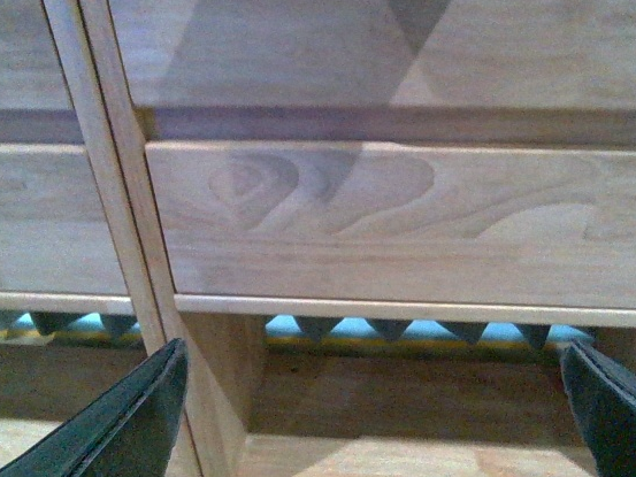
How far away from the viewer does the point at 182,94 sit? It's about 31.3 cm away.
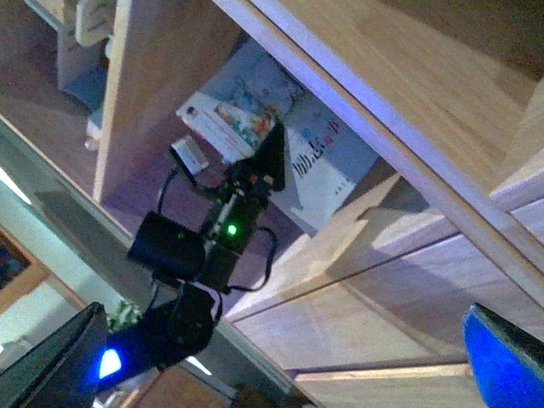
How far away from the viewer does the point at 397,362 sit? It's about 57.6 cm away.
